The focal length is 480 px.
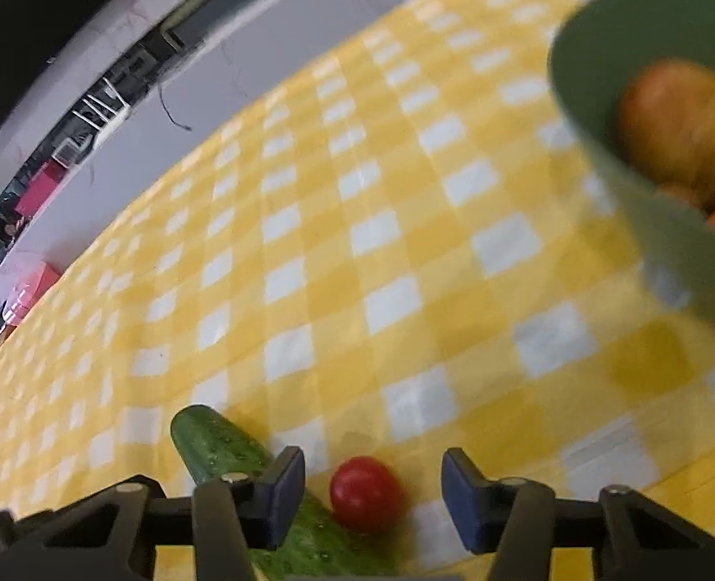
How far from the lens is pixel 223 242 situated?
0.360m

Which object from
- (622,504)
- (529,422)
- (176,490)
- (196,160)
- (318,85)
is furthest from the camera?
(196,160)

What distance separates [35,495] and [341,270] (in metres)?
0.346

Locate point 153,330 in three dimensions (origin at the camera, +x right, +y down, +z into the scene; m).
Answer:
(-0.158, 0.027, 0.349)

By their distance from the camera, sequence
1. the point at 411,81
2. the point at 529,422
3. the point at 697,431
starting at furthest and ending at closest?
the point at 411,81, the point at 529,422, the point at 697,431

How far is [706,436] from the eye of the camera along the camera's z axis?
0.412 feet

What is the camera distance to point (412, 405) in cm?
19.9

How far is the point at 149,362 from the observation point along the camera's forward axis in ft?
1.064

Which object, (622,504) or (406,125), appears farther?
(406,125)

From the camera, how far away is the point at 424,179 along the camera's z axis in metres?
0.277

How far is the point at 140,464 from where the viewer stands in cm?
26.2

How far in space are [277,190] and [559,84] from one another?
0.811 ft

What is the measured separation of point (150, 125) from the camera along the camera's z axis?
1.492 m

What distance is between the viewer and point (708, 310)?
13.8 cm

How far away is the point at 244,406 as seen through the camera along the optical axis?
25.0 cm

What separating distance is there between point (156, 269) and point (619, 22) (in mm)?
388

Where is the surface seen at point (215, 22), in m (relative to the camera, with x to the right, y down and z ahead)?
(-0.538, -1.033, 1.581)

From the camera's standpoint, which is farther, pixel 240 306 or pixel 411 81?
pixel 411 81

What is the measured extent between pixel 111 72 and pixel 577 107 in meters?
1.877

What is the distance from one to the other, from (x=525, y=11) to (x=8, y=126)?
201.5cm

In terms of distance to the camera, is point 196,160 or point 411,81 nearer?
point 411,81

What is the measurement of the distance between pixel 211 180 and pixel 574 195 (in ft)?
1.120

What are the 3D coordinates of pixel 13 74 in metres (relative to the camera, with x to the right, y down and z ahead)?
(-1.284, -0.857, 1.338)
